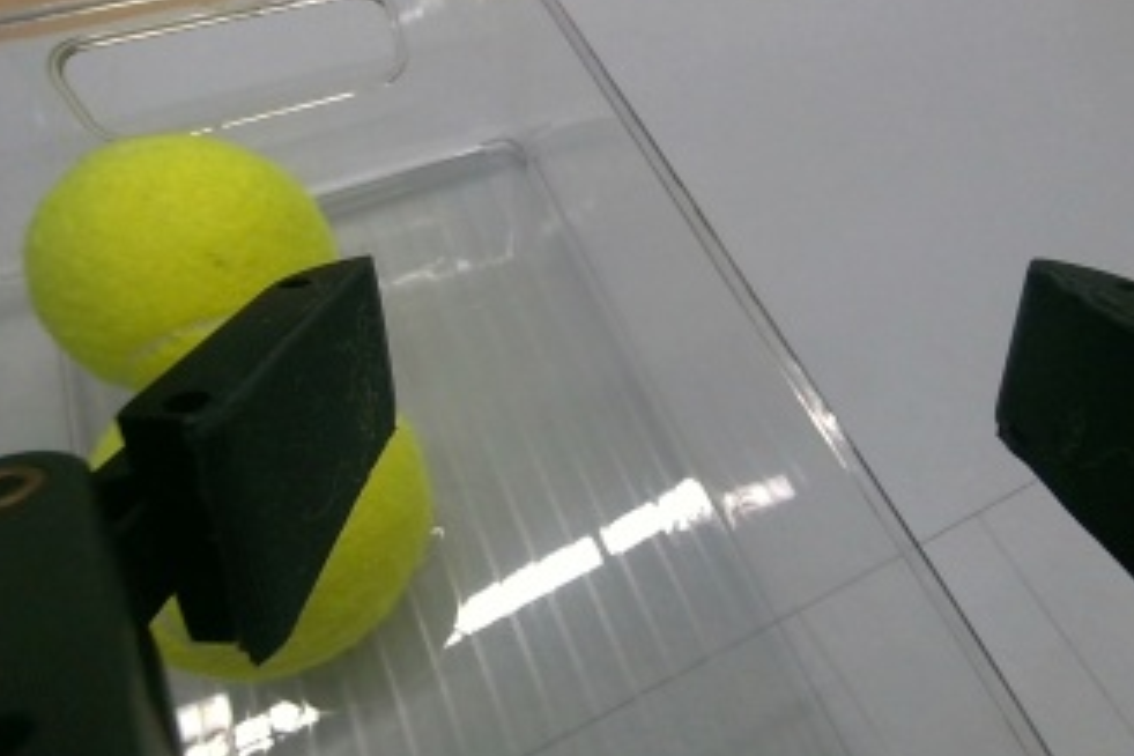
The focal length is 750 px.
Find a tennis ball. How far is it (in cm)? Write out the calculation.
Pixel: (175, 220)
Edge pixels: (43, 318), (274, 164)
Apparent size = √((274 − 43)² + (318 − 164)²) = 278 px
Physical size ≈ 5.9 cm
Distance = focal length × physical size ÷ apparent size = 750 × 5.9 ÷ 278 = 15.9 cm
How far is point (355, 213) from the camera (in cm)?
24.7
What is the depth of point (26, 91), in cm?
18.9
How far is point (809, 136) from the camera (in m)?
0.281
